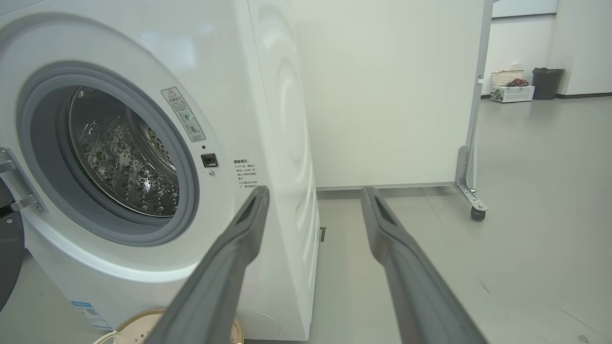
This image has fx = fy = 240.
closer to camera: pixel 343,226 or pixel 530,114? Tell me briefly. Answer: Out of pixel 343,226 and pixel 530,114, closest to the camera is pixel 343,226.
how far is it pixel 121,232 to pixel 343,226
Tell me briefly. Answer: The Euclidean distance from pixel 121,232 to pixel 343,226 measures 688mm.
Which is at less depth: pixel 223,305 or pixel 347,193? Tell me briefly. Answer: Out of pixel 223,305 and pixel 347,193, closest to the camera is pixel 223,305.
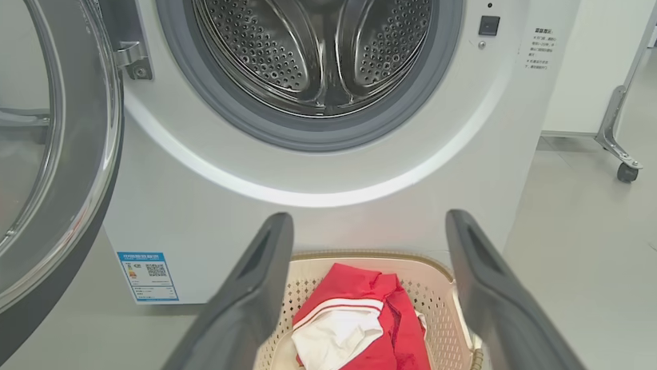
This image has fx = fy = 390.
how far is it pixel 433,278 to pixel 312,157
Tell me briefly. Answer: The Euclidean distance from pixel 433,278 to pixel 312,157 measures 244mm.
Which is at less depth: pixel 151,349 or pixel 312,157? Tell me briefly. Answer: Out of pixel 151,349 and pixel 312,157, closest to the camera is pixel 312,157.
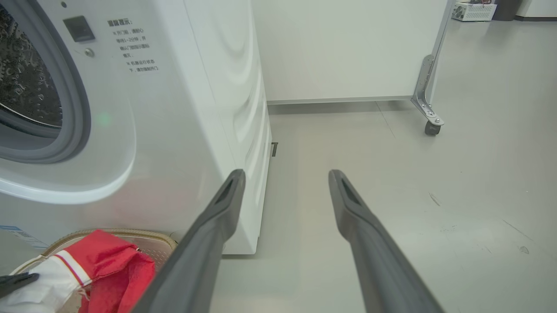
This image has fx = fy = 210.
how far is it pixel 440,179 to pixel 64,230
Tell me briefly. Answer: The Euclidean distance from pixel 440,179 to pixel 64,230 measures 928mm.
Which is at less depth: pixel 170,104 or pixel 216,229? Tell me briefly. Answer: Out of pixel 170,104 and pixel 216,229, closest to the camera is pixel 216,229.
